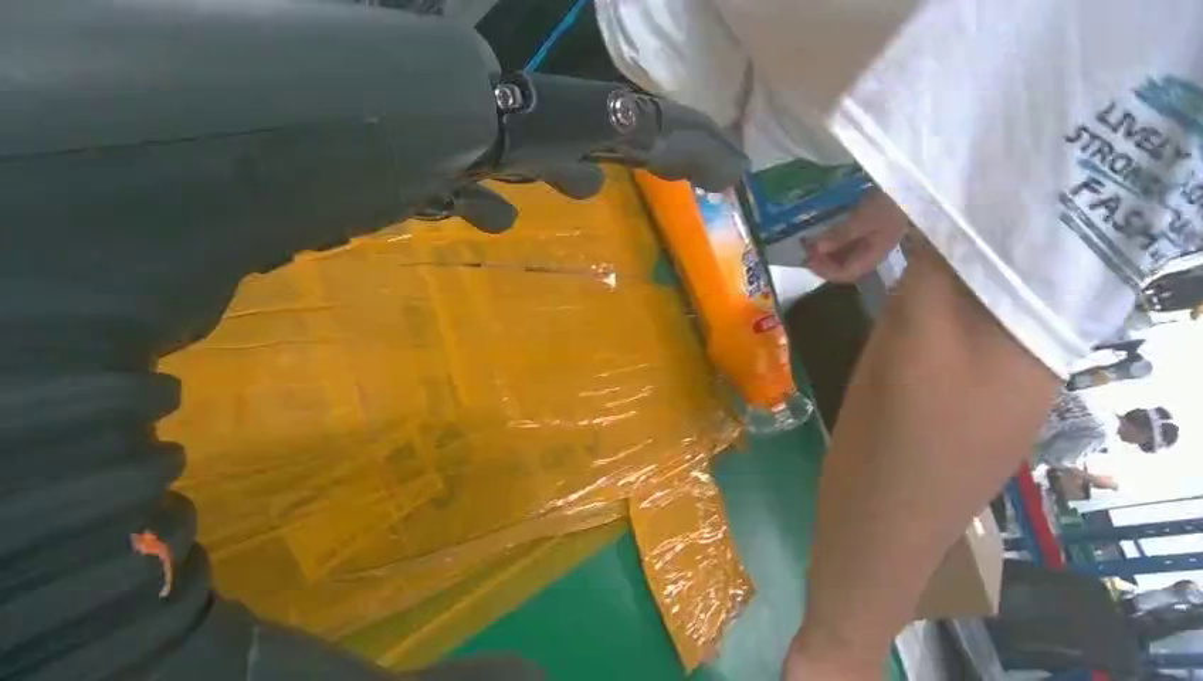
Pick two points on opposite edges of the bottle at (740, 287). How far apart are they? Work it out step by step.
Actual size ≈ 7.3 cm
Edge pixels: (695, 306), (767, 277)
Size in pixels = √((767 − 695)² + (306 − 277)²) = 78 px
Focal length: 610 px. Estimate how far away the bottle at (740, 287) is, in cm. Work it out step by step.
Distance = focal length × actual size / size in pixels = 610 × 7.3 / 78 = 57.1 cm
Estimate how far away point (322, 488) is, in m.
0.250
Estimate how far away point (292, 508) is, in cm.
23.8
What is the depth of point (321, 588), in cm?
23.8
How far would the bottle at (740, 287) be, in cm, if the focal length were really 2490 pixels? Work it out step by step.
Distance = focal length × actual size / size in pixels = 2490 × 7.3 / 78 = 233.0 cm
